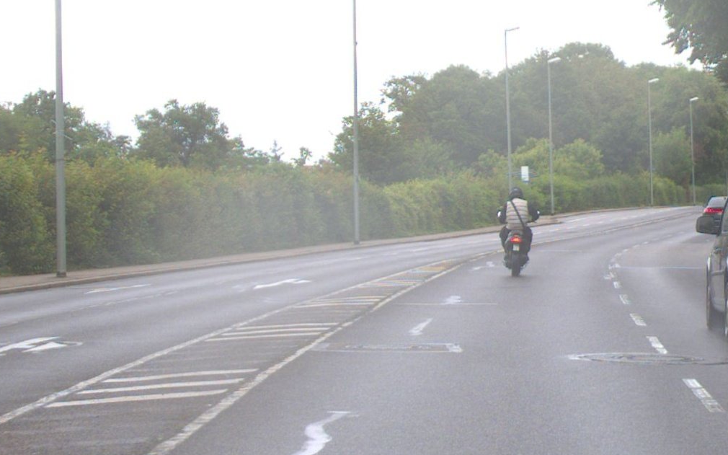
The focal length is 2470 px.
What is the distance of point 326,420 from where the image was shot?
1475 centimetres

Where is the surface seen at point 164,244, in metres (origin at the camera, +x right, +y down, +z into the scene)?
(-5.04, 0.43, 62.79)

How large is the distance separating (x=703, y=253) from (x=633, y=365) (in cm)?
467

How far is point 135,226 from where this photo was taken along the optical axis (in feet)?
198

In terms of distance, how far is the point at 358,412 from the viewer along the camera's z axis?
15.3 metres

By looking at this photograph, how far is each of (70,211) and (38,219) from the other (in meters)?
1.61

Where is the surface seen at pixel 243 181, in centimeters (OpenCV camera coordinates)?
(-362, -136, 7430)

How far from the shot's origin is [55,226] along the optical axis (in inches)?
2097

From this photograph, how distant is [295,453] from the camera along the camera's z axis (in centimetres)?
1326

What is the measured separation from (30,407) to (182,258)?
40899mm

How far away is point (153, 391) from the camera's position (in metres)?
16.7

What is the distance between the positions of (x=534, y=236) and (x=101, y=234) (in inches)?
626

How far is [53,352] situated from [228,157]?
50531mm

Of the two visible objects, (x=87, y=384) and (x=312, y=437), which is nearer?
(x=312, y=437)

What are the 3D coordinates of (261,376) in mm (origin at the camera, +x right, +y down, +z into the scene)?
(-742, 1071, 17956)

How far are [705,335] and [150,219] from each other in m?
38.7

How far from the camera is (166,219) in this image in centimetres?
6188

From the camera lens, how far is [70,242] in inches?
2139

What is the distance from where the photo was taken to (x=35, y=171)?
52604mm
